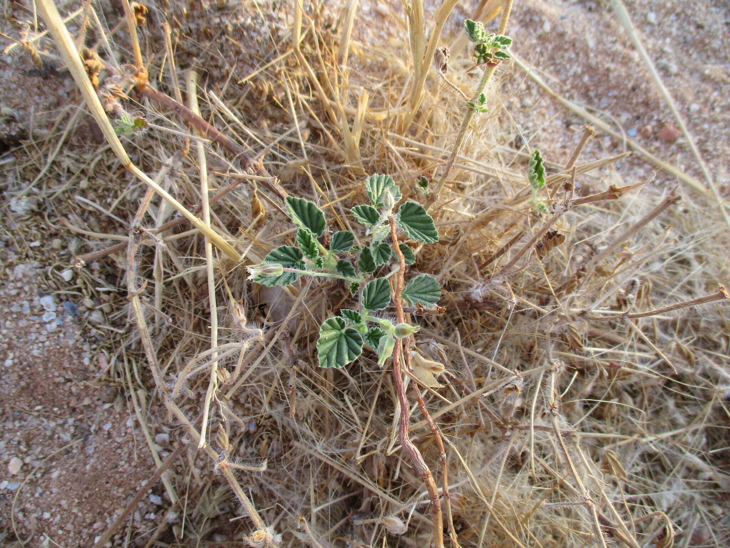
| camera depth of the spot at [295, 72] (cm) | 28.0 |
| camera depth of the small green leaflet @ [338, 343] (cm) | 20.1 |
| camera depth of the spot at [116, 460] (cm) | 24.9 |
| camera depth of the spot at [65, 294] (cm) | 25.5 |
